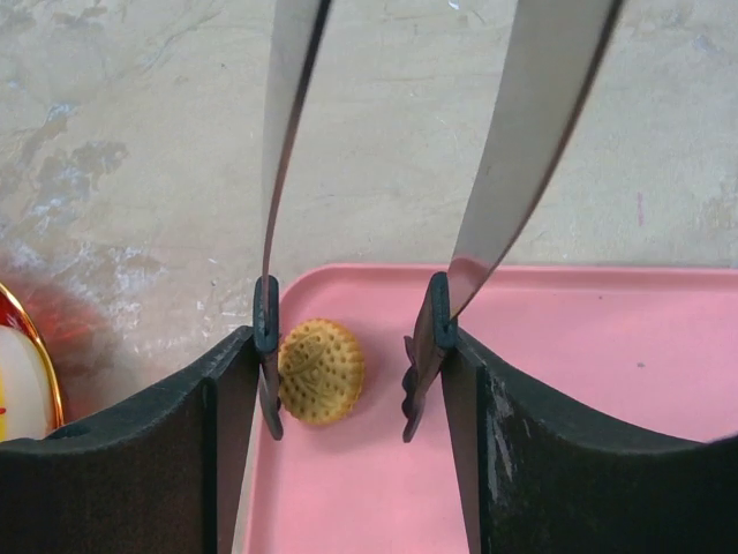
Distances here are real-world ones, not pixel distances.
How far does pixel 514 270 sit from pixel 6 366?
238 millimetres

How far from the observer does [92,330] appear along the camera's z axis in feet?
0.89

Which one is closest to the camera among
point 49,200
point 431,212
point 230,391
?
point 230,391

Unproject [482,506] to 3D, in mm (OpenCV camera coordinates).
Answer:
(23, 46, 99)

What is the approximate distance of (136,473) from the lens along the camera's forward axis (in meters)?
0.06

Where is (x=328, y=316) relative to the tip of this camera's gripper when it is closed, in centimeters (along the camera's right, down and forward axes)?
(-1.5, 0.2, 10.2)

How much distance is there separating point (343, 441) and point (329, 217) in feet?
0.38

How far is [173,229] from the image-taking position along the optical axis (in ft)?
0.93

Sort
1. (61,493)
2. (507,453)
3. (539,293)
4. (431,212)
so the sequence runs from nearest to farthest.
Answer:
1. (61,493)
2. (507,453)
3. (539,293)
4. (431,212)

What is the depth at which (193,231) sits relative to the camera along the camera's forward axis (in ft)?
0.92

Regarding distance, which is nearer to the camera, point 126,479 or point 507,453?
point 126,479

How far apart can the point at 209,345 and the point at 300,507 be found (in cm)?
9.3

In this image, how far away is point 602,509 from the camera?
0.181 feet

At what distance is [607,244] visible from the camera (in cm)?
24.8

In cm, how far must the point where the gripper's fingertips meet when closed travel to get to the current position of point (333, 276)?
11.0

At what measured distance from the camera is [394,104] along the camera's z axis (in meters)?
0.29

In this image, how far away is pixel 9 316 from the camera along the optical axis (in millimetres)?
245

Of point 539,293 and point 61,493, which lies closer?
point 61,493

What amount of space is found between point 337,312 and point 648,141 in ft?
0.60

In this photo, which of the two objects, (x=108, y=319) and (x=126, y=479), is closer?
(x=126, y=479)

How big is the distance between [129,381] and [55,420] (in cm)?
4.2

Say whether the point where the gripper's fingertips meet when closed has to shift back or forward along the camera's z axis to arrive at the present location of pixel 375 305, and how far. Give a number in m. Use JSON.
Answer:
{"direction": "forward", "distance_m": 0.101}

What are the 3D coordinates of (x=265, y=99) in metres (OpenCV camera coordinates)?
(-0.062, -0.106, 0.301)

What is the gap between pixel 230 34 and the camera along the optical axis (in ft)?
1.05

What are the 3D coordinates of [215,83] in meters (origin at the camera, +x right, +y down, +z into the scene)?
(-0.096, -0.120, 0.310)

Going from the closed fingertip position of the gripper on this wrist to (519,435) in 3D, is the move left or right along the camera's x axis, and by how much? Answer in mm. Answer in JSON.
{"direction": "right", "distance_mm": 29}

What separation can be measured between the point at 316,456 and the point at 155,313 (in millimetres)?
119
